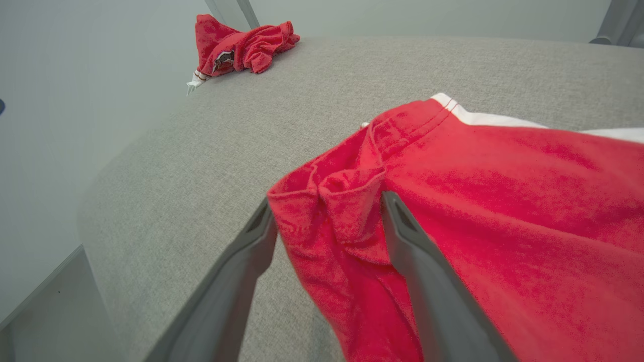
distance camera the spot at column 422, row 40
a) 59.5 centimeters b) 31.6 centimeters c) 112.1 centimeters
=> b) 31.6 centimeters
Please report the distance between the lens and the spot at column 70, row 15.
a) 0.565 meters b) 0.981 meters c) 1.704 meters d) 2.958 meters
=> a) 0.565 meters
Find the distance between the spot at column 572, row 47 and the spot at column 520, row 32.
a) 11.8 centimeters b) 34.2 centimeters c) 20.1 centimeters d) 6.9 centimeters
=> b) 34.2 centimeters
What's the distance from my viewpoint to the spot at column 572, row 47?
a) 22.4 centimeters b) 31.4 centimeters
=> a) 22.4 centimeters
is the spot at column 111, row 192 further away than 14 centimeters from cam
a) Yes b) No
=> a) Yes
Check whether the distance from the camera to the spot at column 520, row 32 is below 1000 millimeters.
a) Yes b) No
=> a) Yes
